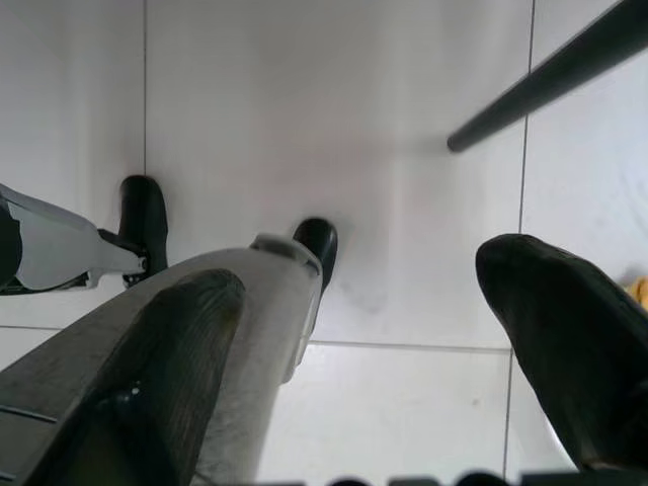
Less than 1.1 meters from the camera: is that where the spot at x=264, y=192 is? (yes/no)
yes
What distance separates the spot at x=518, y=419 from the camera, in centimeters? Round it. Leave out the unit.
61
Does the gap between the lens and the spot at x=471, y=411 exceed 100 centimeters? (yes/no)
no
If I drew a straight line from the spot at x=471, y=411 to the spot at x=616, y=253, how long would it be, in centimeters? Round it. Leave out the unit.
32
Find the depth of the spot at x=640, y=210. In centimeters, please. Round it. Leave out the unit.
59
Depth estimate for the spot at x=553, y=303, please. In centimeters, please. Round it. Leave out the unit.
7
